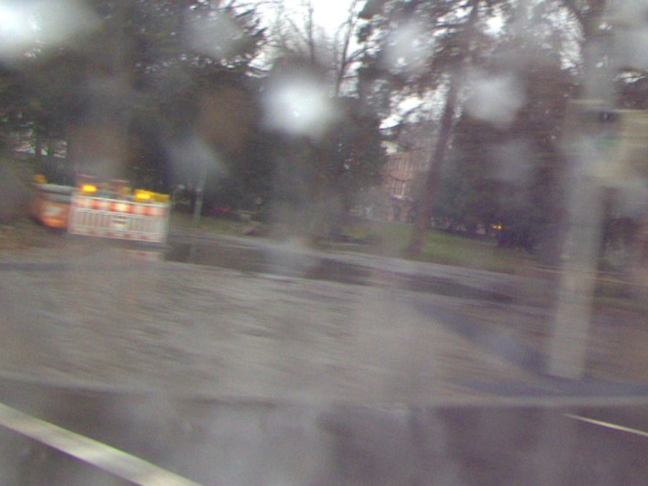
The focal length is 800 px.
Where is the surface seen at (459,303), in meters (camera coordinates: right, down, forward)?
(2.84, 1.23, 16.55)

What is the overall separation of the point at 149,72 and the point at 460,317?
40.5m

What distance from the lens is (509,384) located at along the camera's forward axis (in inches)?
332

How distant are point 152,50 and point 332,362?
41249 mm

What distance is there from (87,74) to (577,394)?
37.0 metres

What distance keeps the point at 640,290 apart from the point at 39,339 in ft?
59.5

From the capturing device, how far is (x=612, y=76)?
8.76 m

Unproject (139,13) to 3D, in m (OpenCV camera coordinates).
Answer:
(-10.06, -12.54, 48.57)

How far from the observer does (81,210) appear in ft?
69.5

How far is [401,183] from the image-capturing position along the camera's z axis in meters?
53.4

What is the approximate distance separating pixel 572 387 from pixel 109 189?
52.2 ft

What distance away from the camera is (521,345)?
37.0ft

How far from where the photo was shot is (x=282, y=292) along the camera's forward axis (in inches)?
586

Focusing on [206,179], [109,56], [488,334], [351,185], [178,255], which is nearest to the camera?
[488,334]

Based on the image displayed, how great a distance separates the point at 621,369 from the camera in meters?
9.98

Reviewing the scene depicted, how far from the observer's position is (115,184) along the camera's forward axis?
22.0 metres

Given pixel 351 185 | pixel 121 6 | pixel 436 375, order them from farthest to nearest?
pixel 351 185
pixel 121 6
pixel 436 375

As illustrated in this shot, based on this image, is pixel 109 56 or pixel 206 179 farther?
pixel 206 179

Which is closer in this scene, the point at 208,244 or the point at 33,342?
the point at 33,342

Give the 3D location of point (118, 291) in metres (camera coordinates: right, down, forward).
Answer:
(-2.97, 0.70, 12.95)

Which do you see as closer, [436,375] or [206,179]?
[436,375]

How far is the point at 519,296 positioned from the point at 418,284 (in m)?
23.9

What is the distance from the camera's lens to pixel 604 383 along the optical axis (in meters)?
8.97
